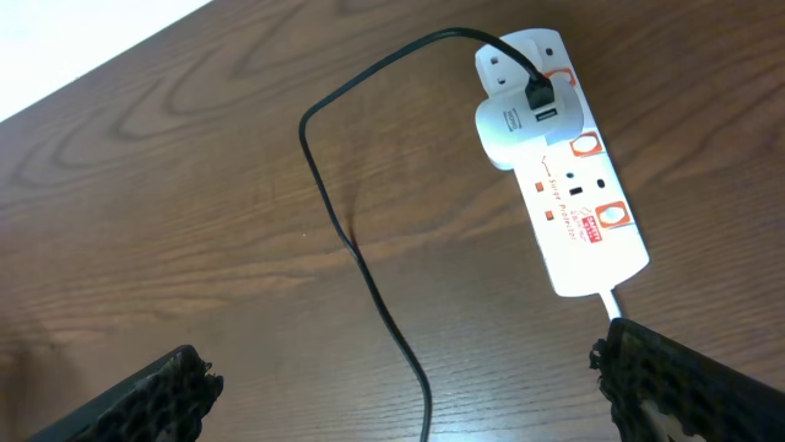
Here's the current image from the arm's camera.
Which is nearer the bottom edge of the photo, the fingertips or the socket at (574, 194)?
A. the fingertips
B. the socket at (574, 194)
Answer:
A.
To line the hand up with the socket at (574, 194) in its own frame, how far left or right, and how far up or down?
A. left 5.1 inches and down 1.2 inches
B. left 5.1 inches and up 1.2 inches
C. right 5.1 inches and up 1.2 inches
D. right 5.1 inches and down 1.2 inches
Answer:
D.
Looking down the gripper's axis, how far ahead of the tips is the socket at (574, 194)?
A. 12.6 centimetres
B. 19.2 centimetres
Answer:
B.
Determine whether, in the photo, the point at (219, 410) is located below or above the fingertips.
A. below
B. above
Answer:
A.
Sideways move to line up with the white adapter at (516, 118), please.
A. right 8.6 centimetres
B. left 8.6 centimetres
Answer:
A.
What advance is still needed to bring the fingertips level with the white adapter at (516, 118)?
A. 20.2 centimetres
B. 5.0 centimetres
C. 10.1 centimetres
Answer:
A.
